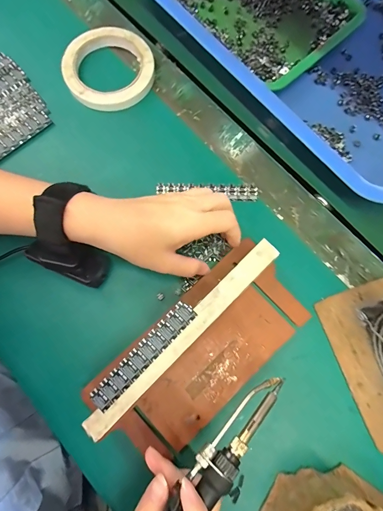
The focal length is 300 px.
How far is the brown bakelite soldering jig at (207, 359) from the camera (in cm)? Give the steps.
Endpoints: (85, 432), (277, 253)
Physical size: about 23.6 cm
Size in pixels = sqrt((277 - 85)^2 + (432 - 253)^2) = 262 px
Depth = focal length * physical size / size in pixels = 300 * 23.6 / 262 = 27.0 cm
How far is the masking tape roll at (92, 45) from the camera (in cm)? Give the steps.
Endpoints: (60, 67), (154, 67)
Physical size: about 11.0 cm
Size in pixels = 154 - 60 = 94 px
Depth = focal length * physical size / size in pixels = 300 * 11.0 / 94 = 35.1 cm
